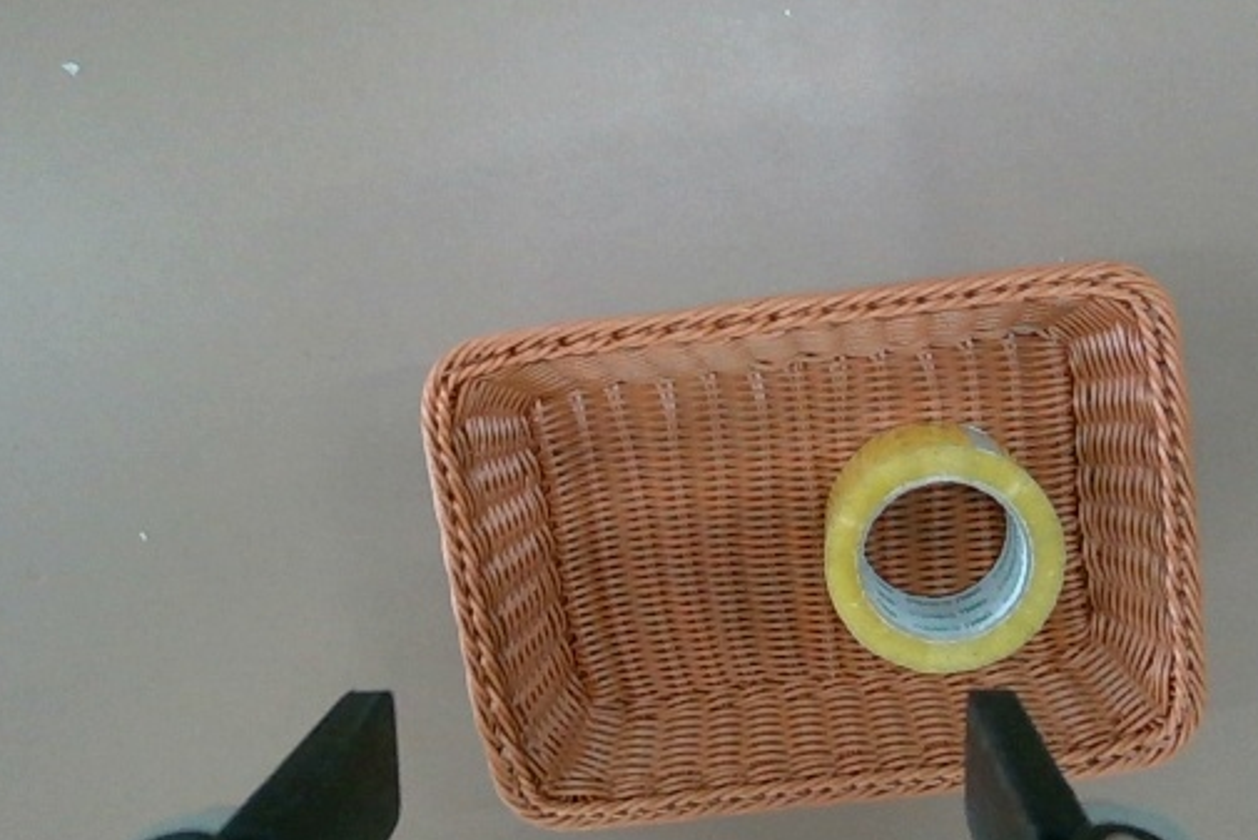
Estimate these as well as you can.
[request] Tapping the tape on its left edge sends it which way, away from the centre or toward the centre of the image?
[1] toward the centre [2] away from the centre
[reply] 2
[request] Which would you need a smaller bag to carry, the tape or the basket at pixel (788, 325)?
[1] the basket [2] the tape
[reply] 2
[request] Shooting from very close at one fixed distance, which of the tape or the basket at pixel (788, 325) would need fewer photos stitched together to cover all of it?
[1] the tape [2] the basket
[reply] 1
